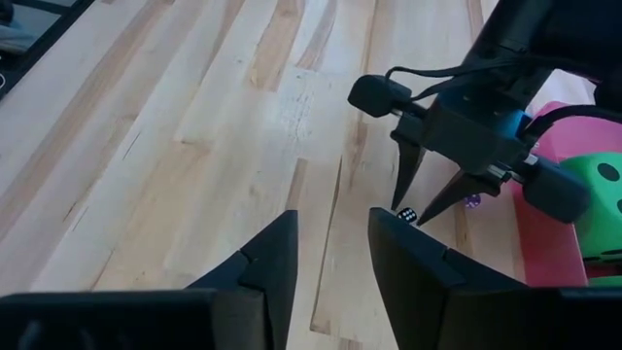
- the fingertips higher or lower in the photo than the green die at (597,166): Lower
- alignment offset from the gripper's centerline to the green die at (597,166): Right 22.1cm, then down 2.7cm
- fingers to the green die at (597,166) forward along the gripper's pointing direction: 14.4cm
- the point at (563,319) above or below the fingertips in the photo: Below
